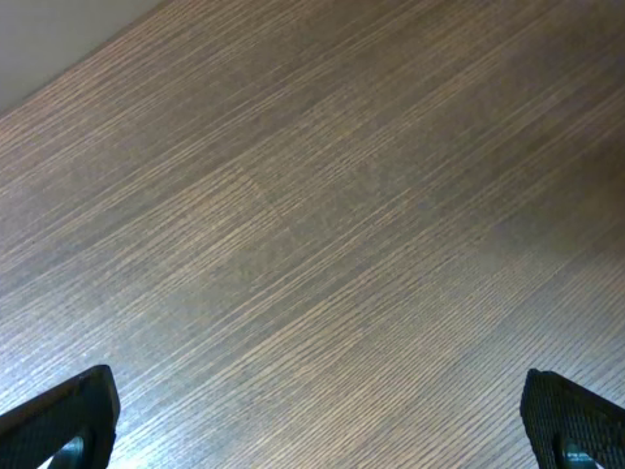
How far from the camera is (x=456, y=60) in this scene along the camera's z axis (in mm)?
307

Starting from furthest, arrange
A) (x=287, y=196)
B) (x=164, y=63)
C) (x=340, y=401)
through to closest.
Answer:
1. (x=164, y=63)
2. (x=287, y=196)
3. (x=340, y=401)

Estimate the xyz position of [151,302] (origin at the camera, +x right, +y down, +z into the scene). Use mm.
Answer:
(-108, 46, 289)

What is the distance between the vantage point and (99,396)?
88mm

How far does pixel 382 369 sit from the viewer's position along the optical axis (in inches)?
10.74

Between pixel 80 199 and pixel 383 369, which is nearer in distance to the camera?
pixel 383 369

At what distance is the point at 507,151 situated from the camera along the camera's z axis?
29.3cm

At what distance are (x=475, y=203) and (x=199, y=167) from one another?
19.5 cm

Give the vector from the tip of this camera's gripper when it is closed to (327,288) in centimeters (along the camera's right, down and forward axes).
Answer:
(0.6, 0.2, 18.9)

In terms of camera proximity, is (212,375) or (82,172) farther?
(82,172)

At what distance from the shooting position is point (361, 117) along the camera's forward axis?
0.303 meters

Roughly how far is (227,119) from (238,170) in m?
0.040

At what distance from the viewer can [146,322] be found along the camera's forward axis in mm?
287

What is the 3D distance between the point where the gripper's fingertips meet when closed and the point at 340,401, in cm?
19.1

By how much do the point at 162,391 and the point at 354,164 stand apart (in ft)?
0.653

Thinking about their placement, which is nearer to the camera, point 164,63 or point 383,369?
point 383,369

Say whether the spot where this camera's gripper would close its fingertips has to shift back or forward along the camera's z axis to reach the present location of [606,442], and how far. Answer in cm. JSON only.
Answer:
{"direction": "back", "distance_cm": 2.7}

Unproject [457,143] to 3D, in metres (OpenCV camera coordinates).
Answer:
(0.104, -0.064, 0.296)

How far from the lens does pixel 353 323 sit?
0.915 ft

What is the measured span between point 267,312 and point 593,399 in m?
0.226

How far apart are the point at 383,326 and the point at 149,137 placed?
21.3cm

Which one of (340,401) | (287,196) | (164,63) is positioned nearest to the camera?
(340,401)

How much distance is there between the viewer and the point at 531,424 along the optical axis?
3.57 inches

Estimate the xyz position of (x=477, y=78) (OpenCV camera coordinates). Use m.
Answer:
(0.121, -0.114, 0.304)

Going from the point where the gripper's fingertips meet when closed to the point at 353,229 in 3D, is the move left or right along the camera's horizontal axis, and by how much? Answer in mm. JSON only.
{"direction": "right", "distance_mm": 24}

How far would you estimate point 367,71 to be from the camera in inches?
12.18

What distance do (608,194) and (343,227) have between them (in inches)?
7.37
